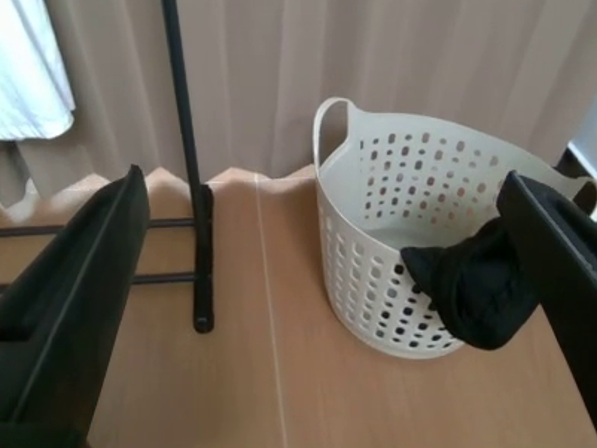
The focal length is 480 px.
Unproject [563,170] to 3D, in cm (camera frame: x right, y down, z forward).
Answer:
(71.9, -14.6, 132.5)

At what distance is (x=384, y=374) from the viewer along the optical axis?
3.082ft

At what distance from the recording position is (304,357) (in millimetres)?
953

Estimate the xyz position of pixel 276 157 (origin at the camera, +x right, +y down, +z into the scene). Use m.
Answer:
(-0.055, -0.168, 1.214)

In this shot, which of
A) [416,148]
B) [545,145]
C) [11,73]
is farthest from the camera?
[545,145]

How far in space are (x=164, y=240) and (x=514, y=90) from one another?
0.91 m

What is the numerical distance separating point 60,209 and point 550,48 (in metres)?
1.22

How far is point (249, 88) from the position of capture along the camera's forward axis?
109.9 cm

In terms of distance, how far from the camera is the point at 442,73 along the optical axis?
1.11 meters

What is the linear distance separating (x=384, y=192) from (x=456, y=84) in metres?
0.32

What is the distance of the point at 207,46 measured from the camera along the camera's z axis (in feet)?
3.32

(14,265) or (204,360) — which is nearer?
(204,360)

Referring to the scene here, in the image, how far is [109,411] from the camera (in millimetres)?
856

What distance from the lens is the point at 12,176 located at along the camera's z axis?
1.12 meters

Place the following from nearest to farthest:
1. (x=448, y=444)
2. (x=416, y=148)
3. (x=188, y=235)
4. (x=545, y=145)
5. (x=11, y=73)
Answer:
1. (x=11, y=73)
2. (x=448, y=444)
3. (x=416, y=148)
4. (x=188, y=235)
5. (x=545, y=145)

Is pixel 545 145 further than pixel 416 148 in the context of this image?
Yes

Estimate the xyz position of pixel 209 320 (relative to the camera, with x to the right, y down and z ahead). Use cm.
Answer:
(-17.7, 19.1, 97.1)

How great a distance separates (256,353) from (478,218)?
1.745ft

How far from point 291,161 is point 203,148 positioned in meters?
0.23

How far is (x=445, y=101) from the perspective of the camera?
3.872 feet

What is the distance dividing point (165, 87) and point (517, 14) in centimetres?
76.8

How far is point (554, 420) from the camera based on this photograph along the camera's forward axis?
2.931ft
